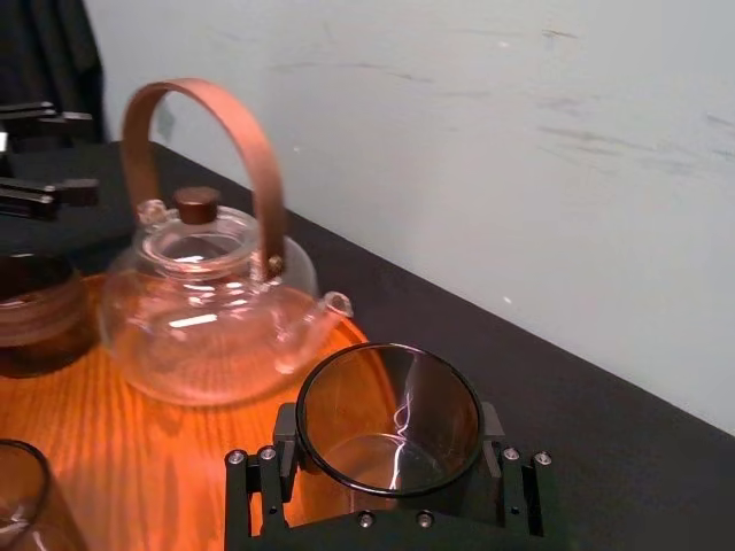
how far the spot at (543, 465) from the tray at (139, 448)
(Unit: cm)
22.2cm
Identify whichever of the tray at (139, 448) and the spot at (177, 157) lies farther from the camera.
the spot at (177, 157)
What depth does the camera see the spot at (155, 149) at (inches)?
29.7in
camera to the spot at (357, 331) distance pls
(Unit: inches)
13.2in
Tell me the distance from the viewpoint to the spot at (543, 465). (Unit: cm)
14.8cm
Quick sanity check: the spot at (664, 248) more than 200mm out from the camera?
yes
